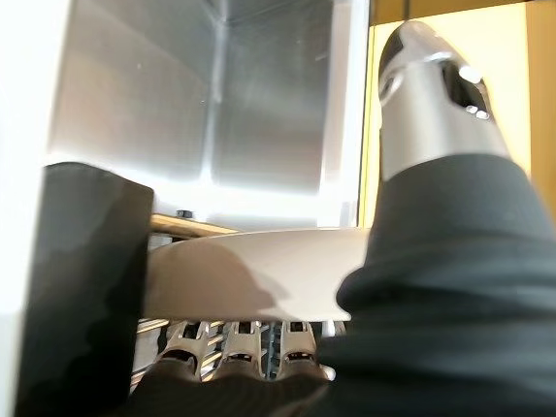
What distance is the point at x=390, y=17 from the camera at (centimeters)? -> 62.1 cm, roughly.
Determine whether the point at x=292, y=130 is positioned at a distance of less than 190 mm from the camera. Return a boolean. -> False
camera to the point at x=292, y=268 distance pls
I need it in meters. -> Roughly 0.082 m.
